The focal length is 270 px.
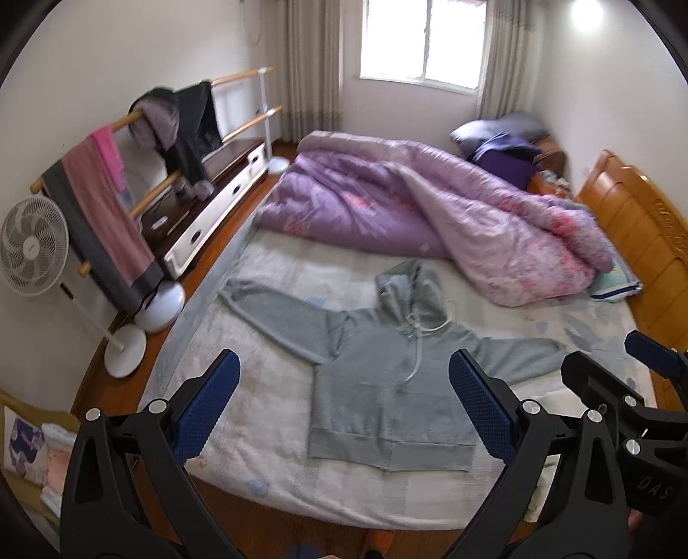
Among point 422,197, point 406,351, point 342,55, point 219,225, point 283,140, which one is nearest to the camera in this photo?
point 406,351

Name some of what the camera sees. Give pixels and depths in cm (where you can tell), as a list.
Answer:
- fan (32, 245)
- bed (266, 434): 55.2 cm
- bunched purple quilt (430, 207): 96.1 cm
- grey zip hoodie (387, 379): 66.5 cm
- low cabinet (206, 207): 159.9 cm
- wooden headboard (645, 241)

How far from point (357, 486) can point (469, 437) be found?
0.31 metres

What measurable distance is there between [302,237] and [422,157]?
81.5cm

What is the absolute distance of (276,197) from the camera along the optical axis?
1091mm

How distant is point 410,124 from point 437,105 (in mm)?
417

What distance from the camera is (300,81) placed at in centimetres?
243.4

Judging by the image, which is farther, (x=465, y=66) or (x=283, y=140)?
(x=283, y=140)

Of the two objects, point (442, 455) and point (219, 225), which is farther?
point (219, 225)

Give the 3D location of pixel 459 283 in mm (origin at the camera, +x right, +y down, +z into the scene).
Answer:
(418, 14, 903)

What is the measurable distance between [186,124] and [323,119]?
79.44 inches

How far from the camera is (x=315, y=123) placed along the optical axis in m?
2.84

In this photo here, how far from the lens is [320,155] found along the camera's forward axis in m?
1.28

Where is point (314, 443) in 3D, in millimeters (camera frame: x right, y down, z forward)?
(-73, 393, 545)

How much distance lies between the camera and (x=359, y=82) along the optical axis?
2.45 meters

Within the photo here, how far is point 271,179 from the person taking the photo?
2398 mm

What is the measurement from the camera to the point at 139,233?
41.30 inches

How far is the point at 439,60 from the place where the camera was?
2135 mm
